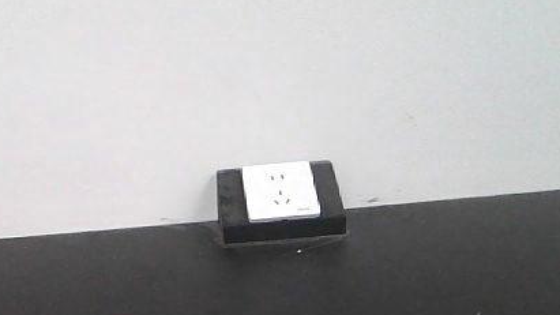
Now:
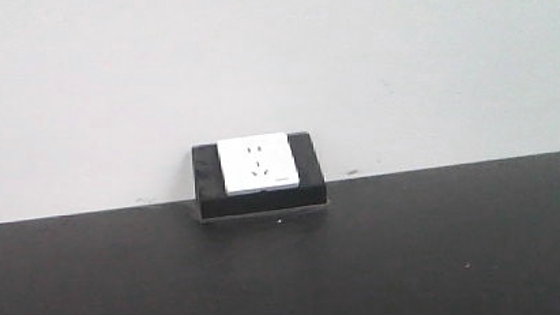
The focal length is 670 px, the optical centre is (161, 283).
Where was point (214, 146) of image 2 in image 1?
[238, 171]
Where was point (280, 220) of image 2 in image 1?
[299, 250]
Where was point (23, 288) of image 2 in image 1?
[52, 310]
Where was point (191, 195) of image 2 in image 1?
[214, 217]
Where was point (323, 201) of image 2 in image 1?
[343, 231]
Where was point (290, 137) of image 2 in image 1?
[313, 165]
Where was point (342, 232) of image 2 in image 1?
[359, 267]
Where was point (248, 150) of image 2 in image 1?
[271, 178]
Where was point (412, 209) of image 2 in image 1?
[428, 245]
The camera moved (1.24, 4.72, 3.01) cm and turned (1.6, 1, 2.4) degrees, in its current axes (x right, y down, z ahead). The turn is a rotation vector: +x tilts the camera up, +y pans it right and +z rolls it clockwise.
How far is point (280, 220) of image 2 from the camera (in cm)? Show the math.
Same point in image 1: (299, 250)
Lens distortion: small
With the camera's turn undone = (299, 250) rotated by (-1.6, -1, -2.4) degrees = (286, 263)
Shift in y = 263 - 220 = 43 px
Pixels from centre = 263 - 283 = -20 px
Depth = (focal length * move down - pixels from centre * move ahead) / shift = (670 * 4.72 - (-20) * 3.01) / 43 = (3162.4 - (-60.2)) / 43 = 3222.6 / 43 = 74.9 cm
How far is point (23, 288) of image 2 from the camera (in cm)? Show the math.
Same point in image 1: (52, 310)
Lens distortion: small
With the camera's turn undone = (52, 310) rotated by (-1.6, -1, -2.4) degrees = (41, 334)
Shift in y = 334 - 288 = 46 px
Pixels from centre = 334 - 283 = 51 px
Depth = (focal length * move down - pixels from centre * move ahead) / shift = (670 * 4.72 - 51 * 3.01) / 46 = (3162.4 - 153.51) / 46 = 3008.89 / 46 = 65.4 cm
